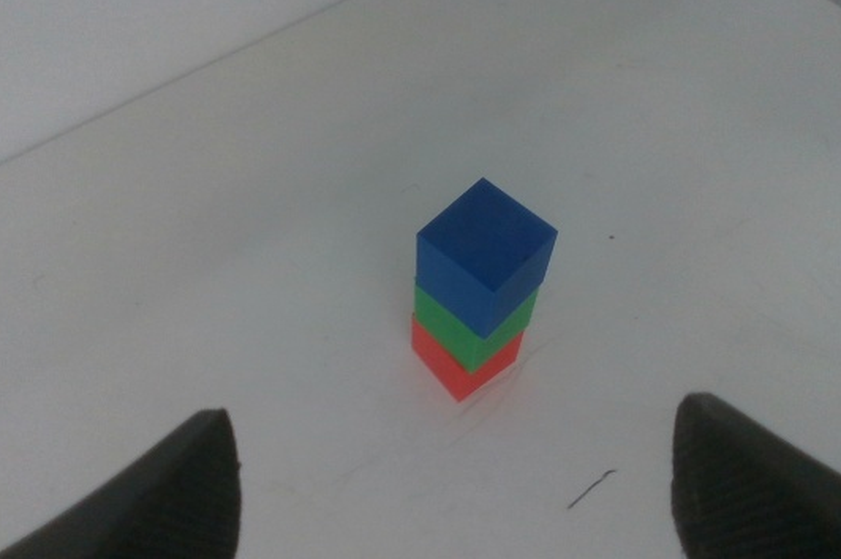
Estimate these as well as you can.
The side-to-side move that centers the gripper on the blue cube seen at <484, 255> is 18 mm to the right.
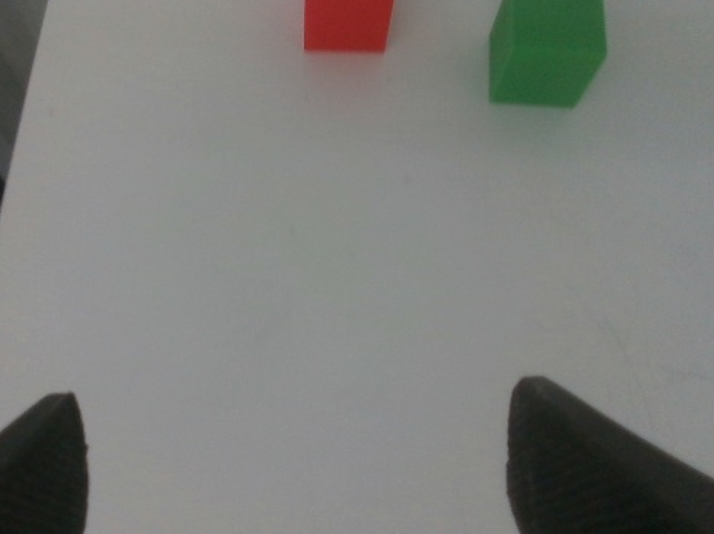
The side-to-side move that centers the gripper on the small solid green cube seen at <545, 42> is 137 mm to the right.
